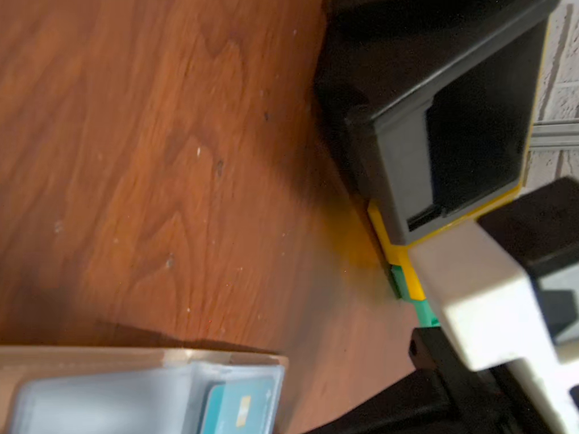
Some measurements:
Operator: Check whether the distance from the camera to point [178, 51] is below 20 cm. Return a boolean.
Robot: True
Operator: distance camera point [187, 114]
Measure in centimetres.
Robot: 11.3
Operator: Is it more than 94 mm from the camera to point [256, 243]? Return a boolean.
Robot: True
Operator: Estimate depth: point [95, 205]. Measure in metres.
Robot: 0.084
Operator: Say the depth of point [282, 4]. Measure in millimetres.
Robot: 159
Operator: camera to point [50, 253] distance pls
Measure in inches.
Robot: 2.9
